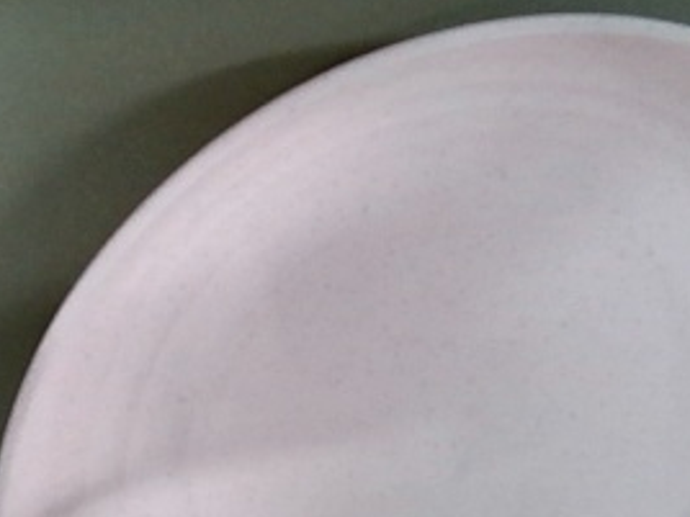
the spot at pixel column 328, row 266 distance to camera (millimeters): 188
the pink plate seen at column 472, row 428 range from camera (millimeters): 209
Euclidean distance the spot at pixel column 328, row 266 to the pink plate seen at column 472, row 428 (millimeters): 49
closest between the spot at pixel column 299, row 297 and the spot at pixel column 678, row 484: spot at pixel column 299, row 297
